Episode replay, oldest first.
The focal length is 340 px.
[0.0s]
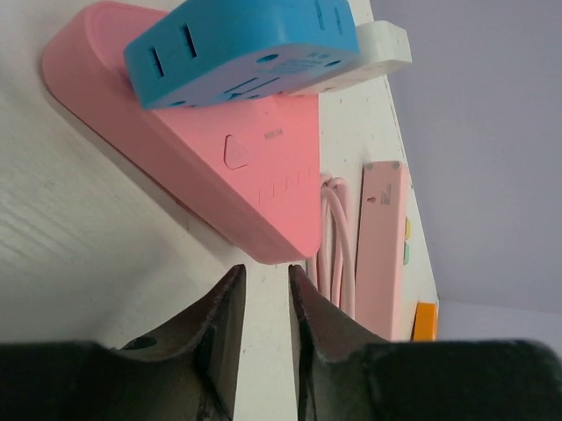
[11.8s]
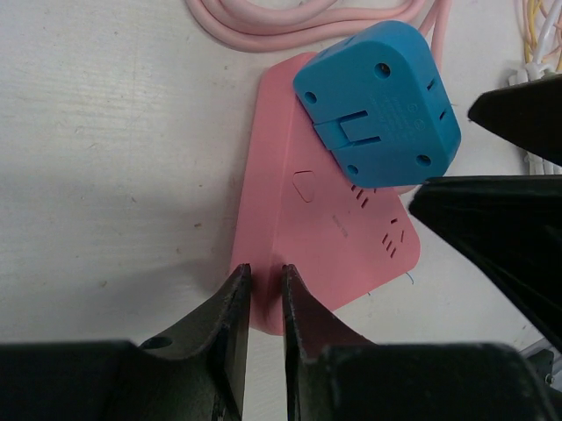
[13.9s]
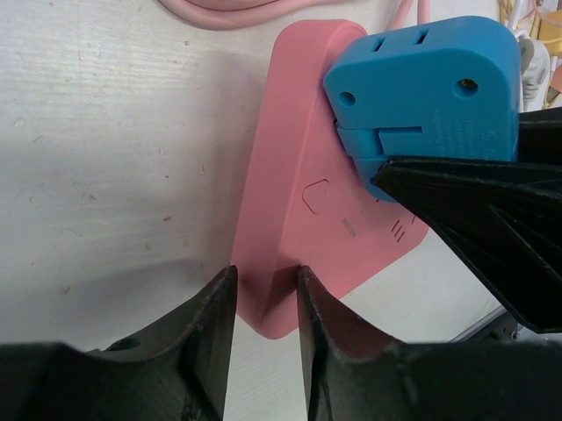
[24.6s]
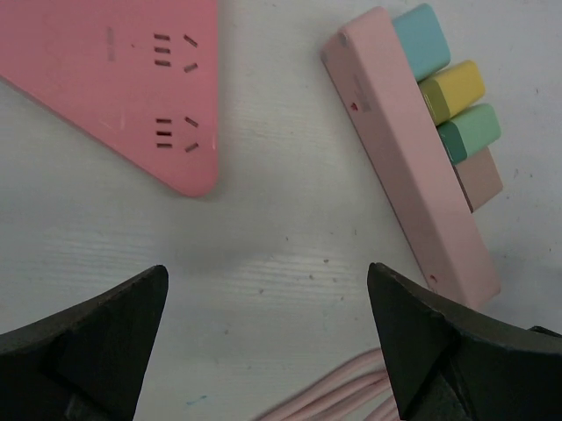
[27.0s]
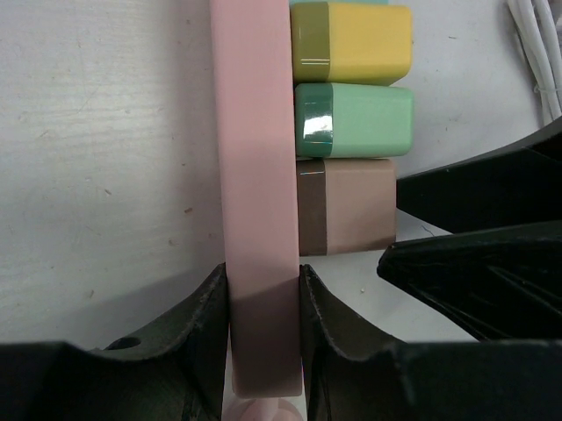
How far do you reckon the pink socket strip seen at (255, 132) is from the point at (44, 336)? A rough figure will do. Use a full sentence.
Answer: In the real scene, the pink socket strip seen at (255, 132) and the point at (44, 336) are separated by 0.11 meters, point to point.
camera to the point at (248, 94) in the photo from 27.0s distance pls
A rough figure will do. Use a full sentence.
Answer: In camera coordinates, the point at (248, 94) in the photo from 27.0s has a depth of 0.12 meters.
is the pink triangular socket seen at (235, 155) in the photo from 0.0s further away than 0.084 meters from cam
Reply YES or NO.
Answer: YES
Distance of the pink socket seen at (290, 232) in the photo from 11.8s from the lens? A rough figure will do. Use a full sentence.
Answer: The photo places the pink socket seen at (290, 232) in the photo from 11.8s at a depth of 0.15 meters.
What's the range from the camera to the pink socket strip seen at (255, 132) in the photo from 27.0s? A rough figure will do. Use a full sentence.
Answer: The depth of the pink socket strip seen at (255, 132) in the photo from 27.0s is 0.12 meters.
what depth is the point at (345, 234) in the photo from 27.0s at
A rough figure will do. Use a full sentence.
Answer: Relative to the camera, the point at (345, 234) in the photo from 27.0s sits at a depth of 0.14 meters.
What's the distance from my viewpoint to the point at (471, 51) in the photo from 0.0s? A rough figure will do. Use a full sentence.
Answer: The photo places the point at (471, 51) in the photo from 0.0s at a depth of 0.44 meters.
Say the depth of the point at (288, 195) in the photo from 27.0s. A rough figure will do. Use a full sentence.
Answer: From the lens, the point at (288, 195) in the photo from 27.0s is about 0.12 meters away.
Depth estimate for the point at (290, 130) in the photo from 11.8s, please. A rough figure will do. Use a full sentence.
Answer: The photo places the point at (290, 130) in the photo from 11.8s at a depth of 0.15 meters.
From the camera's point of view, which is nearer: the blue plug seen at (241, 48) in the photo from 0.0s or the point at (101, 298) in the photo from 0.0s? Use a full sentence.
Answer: Between the blue plug seen at (241, 48) in the photo from 0.0s and the point at (101, 298) in the photo from 0.0s, the one more in the foreground is the blue plug seen at (241, 48) in the photo from 0.0s.
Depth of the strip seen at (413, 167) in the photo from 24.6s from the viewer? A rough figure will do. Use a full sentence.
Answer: The camera's distance to the strip seen at (413, 167) in the photo from 24.6s comes out to 0.20 meters.
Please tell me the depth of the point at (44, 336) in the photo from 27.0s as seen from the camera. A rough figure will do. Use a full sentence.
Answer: Seen from the camera, the point at (44, 336) in the photo from 27.0s lies at a depth of 0.12 meters.
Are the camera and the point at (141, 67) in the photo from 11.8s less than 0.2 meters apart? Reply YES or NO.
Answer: YES
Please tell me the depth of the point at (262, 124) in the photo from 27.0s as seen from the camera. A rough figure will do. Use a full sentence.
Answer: The point at (262, 124) in the photo from 27.0s has a depth from the camera of 0.12 meters.
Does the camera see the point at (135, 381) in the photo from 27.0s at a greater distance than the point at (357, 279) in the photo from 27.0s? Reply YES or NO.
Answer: NO
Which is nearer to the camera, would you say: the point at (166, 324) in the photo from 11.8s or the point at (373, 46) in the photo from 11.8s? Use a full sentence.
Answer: Comparing how far the point at (166, 324) in the photo from 11.8s and the point at (373, 46) in the photo from 11.8s are from the camera, the nearer is the point at (373, 46) in the photo from 11.8s.
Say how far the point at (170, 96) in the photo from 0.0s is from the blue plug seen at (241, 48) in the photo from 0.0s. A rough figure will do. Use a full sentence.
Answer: The estimated distance from the blue plug seen at (241, 48) in the photo from 0.0s to the point at (170, 96) in the photo from 0.0s is 0.03 meters.
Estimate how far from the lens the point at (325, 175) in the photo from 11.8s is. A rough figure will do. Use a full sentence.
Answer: Seen from the camera, the point at (325, 175) in the photo from 11.8s lies at a depth of 0.16 meters.
